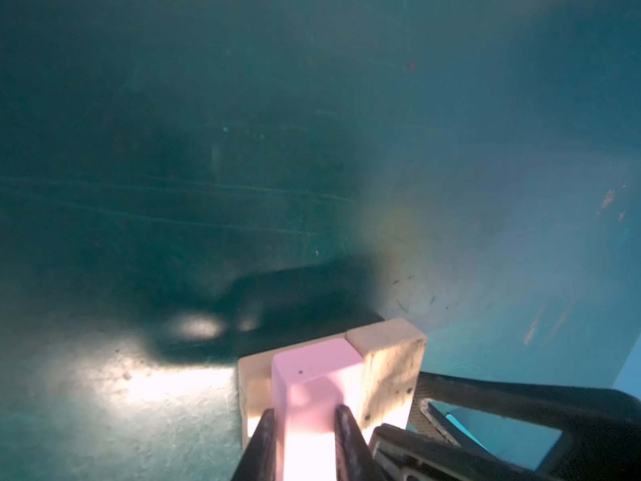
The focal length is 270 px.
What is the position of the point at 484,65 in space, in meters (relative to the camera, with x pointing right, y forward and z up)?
(0.065, 0.117, 0.065)

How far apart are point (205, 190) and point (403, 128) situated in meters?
0.076

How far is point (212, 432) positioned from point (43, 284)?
0.079 meters

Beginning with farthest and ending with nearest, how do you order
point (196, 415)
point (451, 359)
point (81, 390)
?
point (451, 359), point (196, 415), point (81, 390)

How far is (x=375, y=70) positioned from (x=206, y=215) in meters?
0.071

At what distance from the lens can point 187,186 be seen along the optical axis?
0.251 ft

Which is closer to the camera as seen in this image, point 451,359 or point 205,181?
point 205,181

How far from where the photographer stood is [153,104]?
0.068 metres

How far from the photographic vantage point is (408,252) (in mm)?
128

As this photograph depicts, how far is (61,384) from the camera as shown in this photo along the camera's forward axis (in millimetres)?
73

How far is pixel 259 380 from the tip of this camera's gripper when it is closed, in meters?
0.019

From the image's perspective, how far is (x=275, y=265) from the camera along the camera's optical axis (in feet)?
0.317

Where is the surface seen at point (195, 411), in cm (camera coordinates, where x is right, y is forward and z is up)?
(-4.8, 9.7, -6.2)

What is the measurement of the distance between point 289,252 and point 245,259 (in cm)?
1.6

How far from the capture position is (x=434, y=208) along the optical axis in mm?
128

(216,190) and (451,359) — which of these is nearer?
(216,190)

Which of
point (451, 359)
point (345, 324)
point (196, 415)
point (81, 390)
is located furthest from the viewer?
point (451, 359)

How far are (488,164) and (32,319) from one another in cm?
18.0

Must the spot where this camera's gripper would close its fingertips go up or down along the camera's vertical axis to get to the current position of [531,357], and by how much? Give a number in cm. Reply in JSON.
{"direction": "down", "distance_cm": 3.8}

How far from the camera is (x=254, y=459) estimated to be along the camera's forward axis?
0.065 m

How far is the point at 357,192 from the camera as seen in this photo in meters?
0.105

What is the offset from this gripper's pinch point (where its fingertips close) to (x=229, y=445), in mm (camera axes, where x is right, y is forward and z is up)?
(-34, 20, -26)

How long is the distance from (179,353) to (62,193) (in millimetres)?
55

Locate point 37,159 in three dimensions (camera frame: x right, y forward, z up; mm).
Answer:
(-66, 60, 18)

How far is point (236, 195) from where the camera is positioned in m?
0.084

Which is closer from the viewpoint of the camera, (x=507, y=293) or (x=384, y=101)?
(x=384, y=101)

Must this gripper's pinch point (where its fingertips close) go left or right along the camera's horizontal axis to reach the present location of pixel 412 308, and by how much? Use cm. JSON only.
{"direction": "right", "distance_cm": 5.4}
